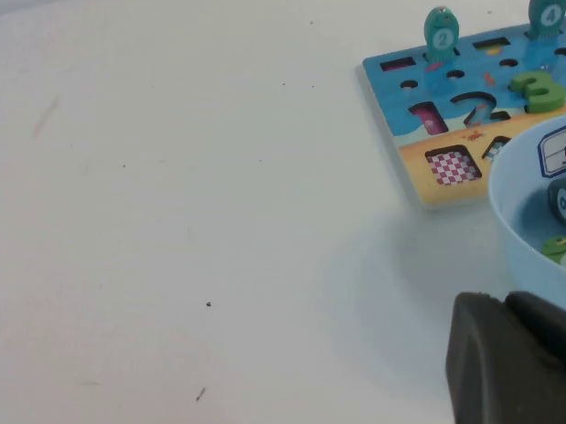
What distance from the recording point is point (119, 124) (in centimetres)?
42.4

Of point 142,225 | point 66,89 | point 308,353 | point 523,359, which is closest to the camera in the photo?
point 523,359

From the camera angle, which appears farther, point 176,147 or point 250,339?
point 176,147

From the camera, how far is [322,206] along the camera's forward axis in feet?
1.057

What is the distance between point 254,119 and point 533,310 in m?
0.322

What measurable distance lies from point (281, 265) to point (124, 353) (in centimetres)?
8.8

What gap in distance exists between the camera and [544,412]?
6.8cm

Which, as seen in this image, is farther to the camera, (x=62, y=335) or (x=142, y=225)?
(x=142, y=225)

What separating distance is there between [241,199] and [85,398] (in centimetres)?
14.3

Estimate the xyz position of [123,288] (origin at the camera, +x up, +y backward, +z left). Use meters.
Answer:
(-0.040, -0.292, 0.084)

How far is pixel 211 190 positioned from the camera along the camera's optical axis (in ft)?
1.139

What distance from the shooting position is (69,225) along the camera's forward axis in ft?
1.112

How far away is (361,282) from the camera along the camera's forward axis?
0.904ft

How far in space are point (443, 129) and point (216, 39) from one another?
0.837 ft

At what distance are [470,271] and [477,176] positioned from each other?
7.2 centimetres

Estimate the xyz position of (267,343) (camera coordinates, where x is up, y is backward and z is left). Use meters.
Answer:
(-0.061, -0.255, 0.007)

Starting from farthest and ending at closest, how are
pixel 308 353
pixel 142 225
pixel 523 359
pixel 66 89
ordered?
pixel 66 89
pixel 142 225
pixel 308 353
pixel 523 359

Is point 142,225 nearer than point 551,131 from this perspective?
No

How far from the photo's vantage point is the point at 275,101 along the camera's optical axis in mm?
420

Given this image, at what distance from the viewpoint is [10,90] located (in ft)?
1.624

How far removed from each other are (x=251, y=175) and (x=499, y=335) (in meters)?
0.271

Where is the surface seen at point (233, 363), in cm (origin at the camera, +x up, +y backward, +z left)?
(-6.8, -24.9, 2.2)

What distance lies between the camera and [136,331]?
0.886 ft
